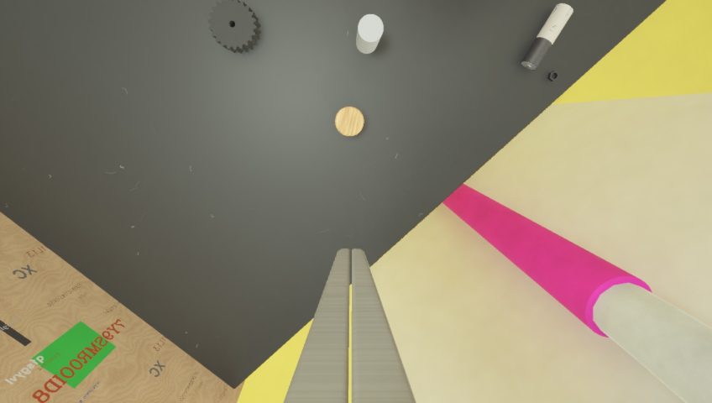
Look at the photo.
the depth at the battery at (547, 36)? Give it in cm.
=> The camera is 35 cm from the battery at (547, 36).
What's the depth to the spot at pixel (401, 173)? Give it in cm.
=> The depth is 40 cm.
What's the depth of the nut at (556, 75) in this frame? Give it in cm.
=> About 38 cm.
Which is closer to where the photo was taken from, the spot at pixel (448, 128) or the spot at pixel (690, 288)?
=> The spot at pixel (448, 128) is closest.
What's the spatial distance between the spot at pixel (683, 335) and the battery at (547, 36)? Give it in cm.
=> That's roughly 33 cm.
Work out how far the cylinder at (349, 121) is from the camera's viewpoint. Give it in cm.
=> Roughly 36 cm from the viewpoint.
At what distance from the camera does the gear at (234, 25) appear? Give it in cm.
=> 35 cm.
In this picture, how far from the camera is the spot at pixel (56, 55)? Give it in cm.
=> Roughly 36 cm.
